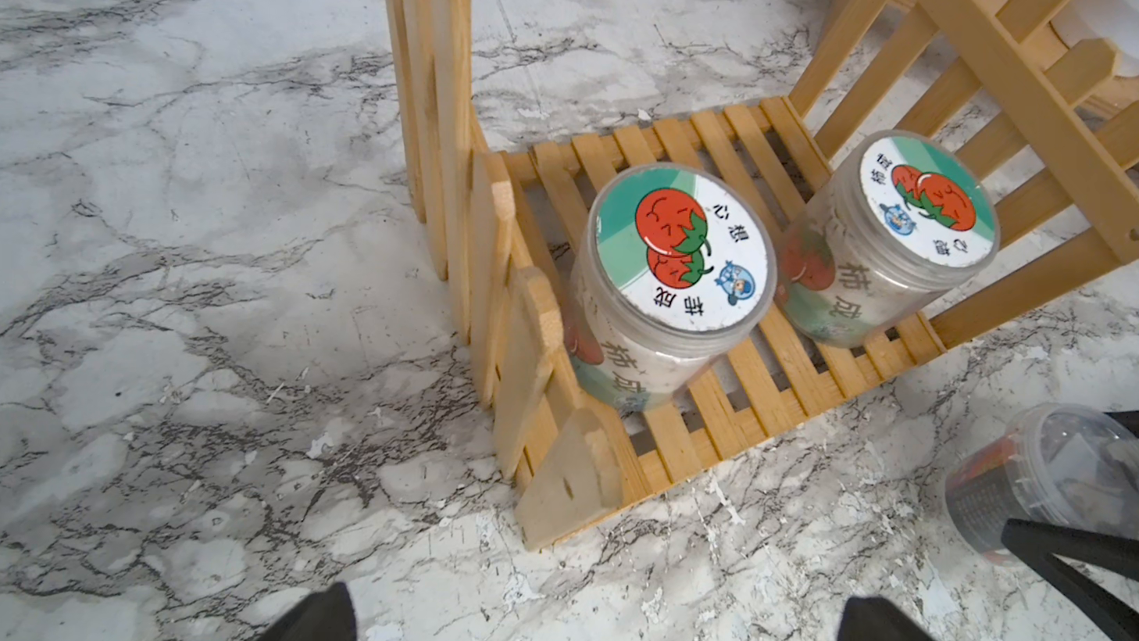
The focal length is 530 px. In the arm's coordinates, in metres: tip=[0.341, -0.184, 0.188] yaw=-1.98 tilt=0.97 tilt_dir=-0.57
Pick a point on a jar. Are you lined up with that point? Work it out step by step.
Jar: at (892, 236)
Spot straight below the gripper: (511, 619)
Error right in the image ≈ 0.155 m
Error up in the image ≈ 0.147 m
Image right, in the arm's axes = (cos(yaw), sin(yaw)) = (cos(-1.98), sin(-1.98)) = (-0.398, -0.917)
Image up, in the arm's axes = (-sin(yaw), cos(yaw)) = (0.917, -0.398)
Move = error right × image right + error up × image up = 0.155 × (-0.398, -0.917) + 0.147 × (0.917, -0.398) = (0.073, -0.201) m
Goal = tip + move = (0.341, -0.184) + (0.073, -0.201) = (0.414, -0.385) m
Distance to move = √(0.073² + (-0.201)²) = 0.214 m
Lined up (within 0.02 m)? 0.214 ≥ 0.02, so no
